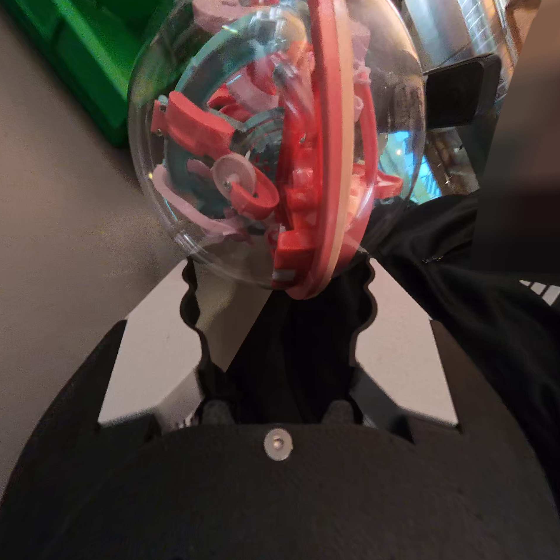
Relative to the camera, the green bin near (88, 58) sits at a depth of 0.16 m.
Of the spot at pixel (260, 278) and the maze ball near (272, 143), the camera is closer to the maze ball near (272, 143).
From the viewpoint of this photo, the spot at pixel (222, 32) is 0.07 m away.
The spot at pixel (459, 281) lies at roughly 0.28 m from the camera.
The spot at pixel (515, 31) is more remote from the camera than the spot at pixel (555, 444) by 2.64 m.
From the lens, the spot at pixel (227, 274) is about 0.11 m away.
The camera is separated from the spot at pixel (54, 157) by 0.16 m.
